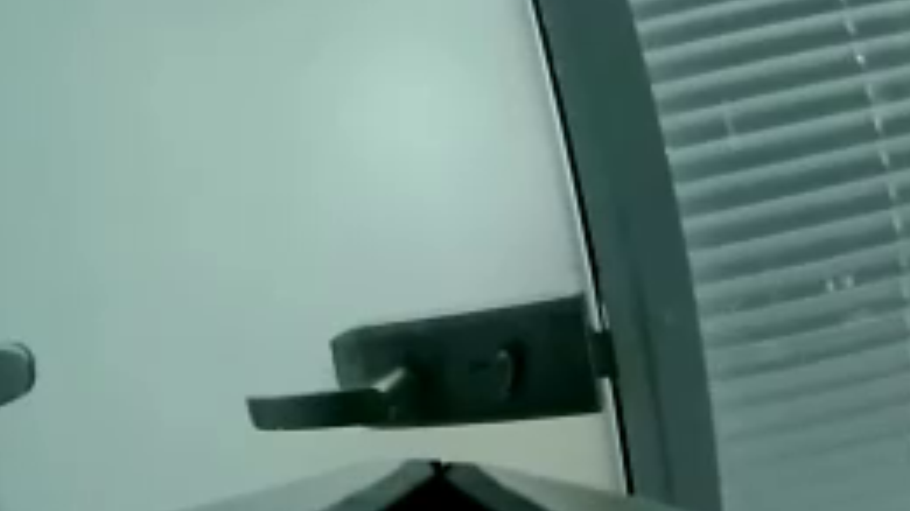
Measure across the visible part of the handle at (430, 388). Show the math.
Physical span ≈ 7.2 cm
Endpoints: (422, 321), (435, 425)
Span in the image = √((435 - 422)² + (425 - 321)²) = 105 px
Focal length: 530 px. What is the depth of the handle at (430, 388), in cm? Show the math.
Depth = focal length · physical span / span in the image = 530 · 7.2 / 105 = 36.3 cm
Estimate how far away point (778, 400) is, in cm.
30.2
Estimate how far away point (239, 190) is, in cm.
41.2
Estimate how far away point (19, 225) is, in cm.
49.7
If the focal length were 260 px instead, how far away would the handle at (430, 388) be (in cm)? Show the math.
Depth = focal length · physical span / span in the image = 260 · 7.2 / 105 = 17.8 cm
